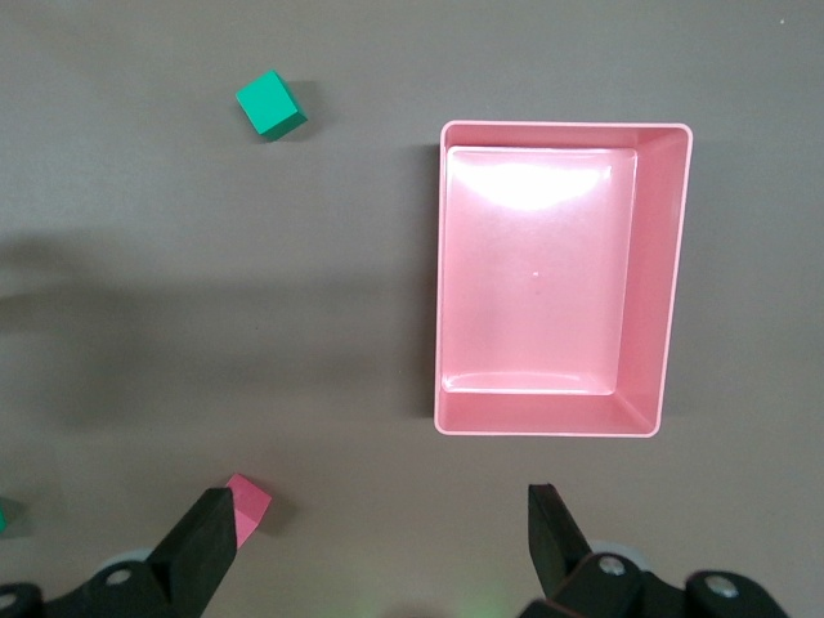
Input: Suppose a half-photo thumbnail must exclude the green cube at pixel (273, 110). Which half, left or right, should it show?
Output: right
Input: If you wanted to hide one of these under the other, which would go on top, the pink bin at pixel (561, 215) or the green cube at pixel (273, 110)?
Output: the pink bin
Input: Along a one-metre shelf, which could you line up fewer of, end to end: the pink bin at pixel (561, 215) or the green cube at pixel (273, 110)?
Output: the pink bin
